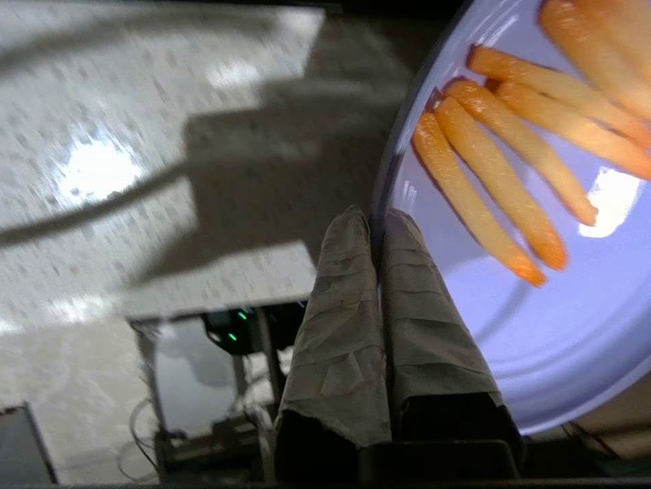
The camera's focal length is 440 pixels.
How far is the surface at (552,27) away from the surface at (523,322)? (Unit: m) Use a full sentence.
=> The distance from the surface at (552,27) to the surface at (523,322) is 0.119 m.
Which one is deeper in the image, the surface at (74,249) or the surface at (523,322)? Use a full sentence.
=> Of the surface at (523,322) and the surface at (74,249), the more remote from the camera is the surface at (523,322).
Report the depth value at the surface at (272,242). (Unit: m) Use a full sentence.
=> The surface at (272,242) sits 0.166 m from the camera.
